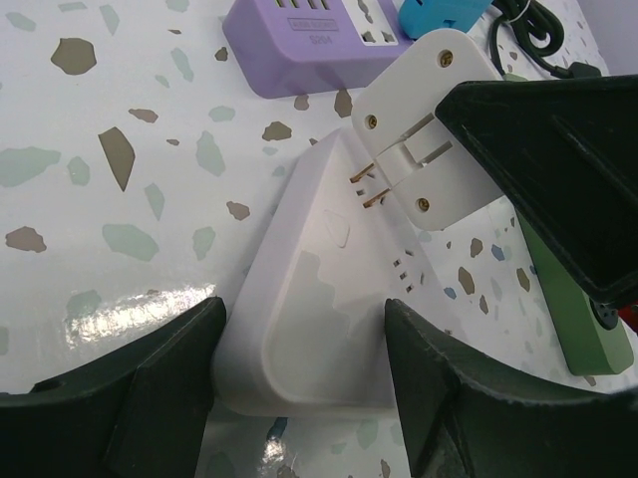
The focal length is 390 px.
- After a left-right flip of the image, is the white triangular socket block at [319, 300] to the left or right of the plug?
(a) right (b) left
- a
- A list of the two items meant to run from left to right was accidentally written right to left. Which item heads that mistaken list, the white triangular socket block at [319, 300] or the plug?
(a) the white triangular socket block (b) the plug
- b
